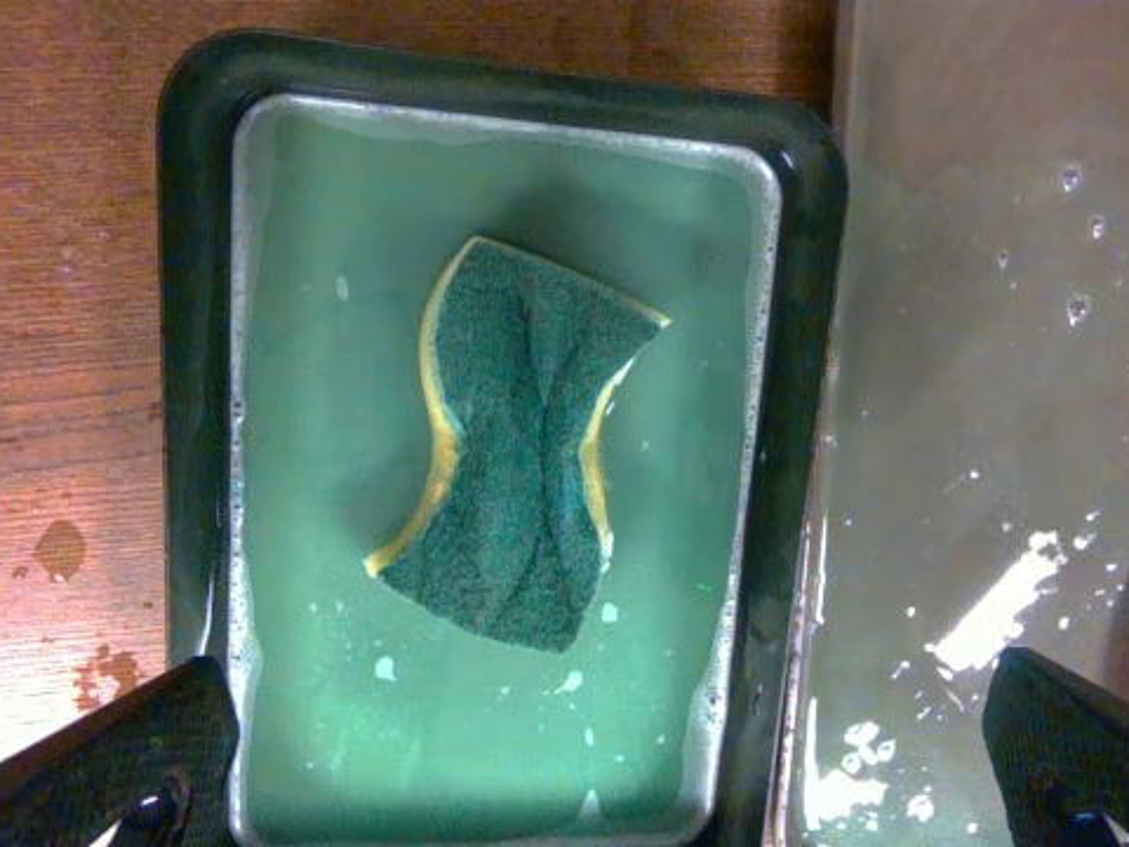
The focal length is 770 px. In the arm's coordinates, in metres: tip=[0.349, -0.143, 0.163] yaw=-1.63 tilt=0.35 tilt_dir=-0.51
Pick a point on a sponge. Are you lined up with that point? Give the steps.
Sponge: at (516, 448)
Where the gripper would land: (540, 466)
Error right in the image ≈ -0.007 m
Error up in the image ≈ 0.007 m
Image right, in the arm's axes = (cos(yaw), sin(yaw)) = (cos(-1.63), sin(-1.63)) = (-0.059, -0.998)
Image up, in the arm's axes = (-sin(yaw), cos(yaw)) = (0.998, -0.059)
Move = error right · image right + error up · image up = -0.007 · (-0.059, -0.998) + 0.007 · (0.998, -0.059) = (0.007, 0.007) m
Target = tip + move = (0.349, -0.143) + (0.007, 0.007) = (0.356, -0.136) m
Length of the move = √(0.007² + 0.007²) = 0.010 m
Lined up (within 0.02 m)? 0.010 < 0.02, so yes
